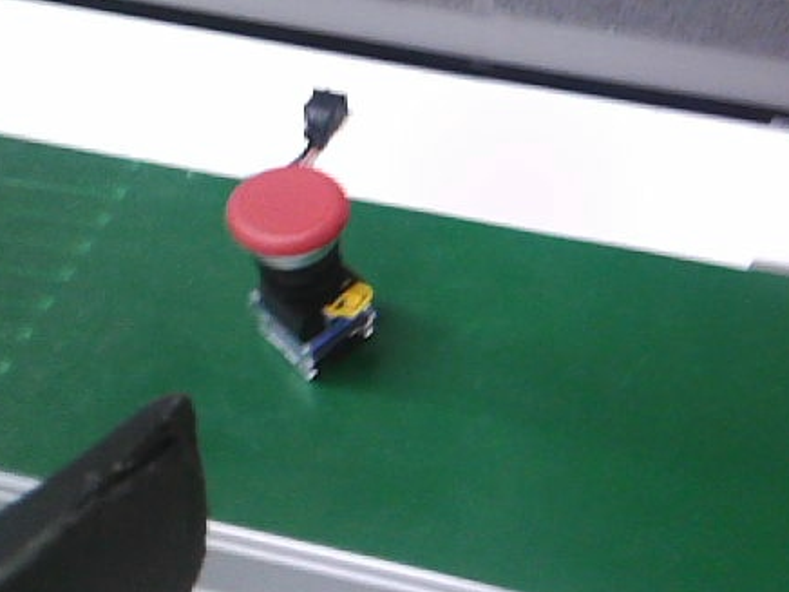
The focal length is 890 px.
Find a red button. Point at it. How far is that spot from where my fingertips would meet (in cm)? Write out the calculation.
Where the fingertips would meet: at (513, 454), depth ≈ 11.7 cm
Red button: at (288, 210), depth ≈ 27.1 cm
Ahead = object depth − fingertip depth = 27.1 − 11.7 = 15.4 cm
Right of the fingertips ≈ -6.4 cm
Down from the fingertips ≈ -3.1 cm
Distance = √(ahead² + right² + down²) = √(15.4² + (-6.4)² + (-3.1)²) = 17.0 cm
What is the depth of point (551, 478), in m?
0.298
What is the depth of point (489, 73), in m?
0.551
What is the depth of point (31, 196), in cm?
37.5
